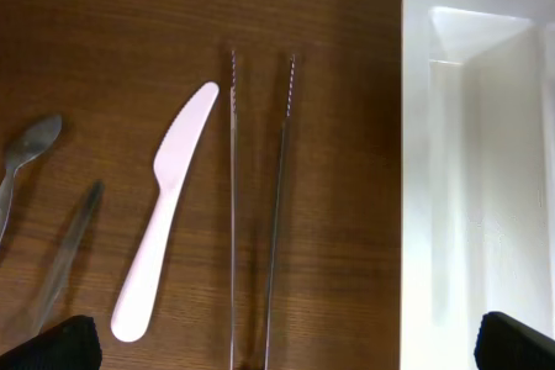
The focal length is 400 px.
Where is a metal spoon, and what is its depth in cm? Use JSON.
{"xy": [31, 144], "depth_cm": 25.4}
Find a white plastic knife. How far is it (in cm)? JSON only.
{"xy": [175, 151], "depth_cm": 26.2}
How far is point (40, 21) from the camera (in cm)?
27.0
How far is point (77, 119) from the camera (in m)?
0.261
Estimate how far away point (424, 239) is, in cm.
22.1
